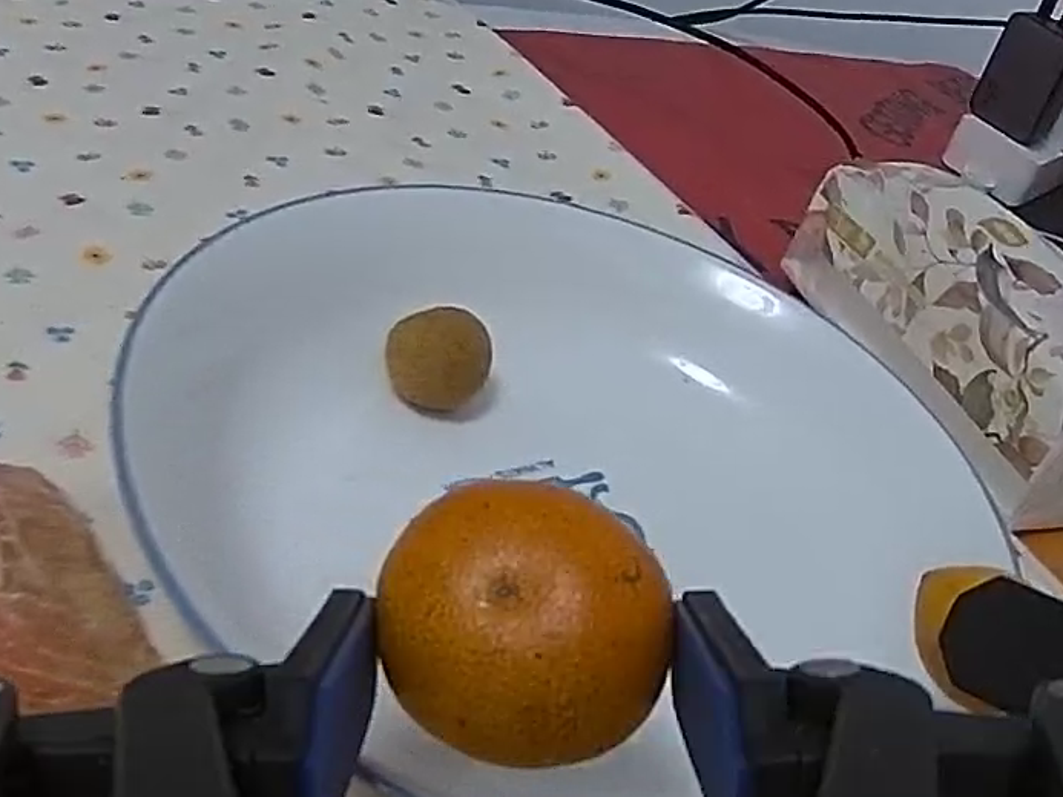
<question>If the camera's axes are x right, y down, z forward, what are the coordinates of the kiwi relative to the camera, in cm?</question>
<answer>(-2.3, 0.1, 27.2)</answer>
<question>I need the 3D location of the pale pink peeled citrus segment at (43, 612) in the camera's coordinate frame (x right, y down, z forward). What is it in cm?</question>
<answer>(-8.6, 4.7, 18.5)</answer>
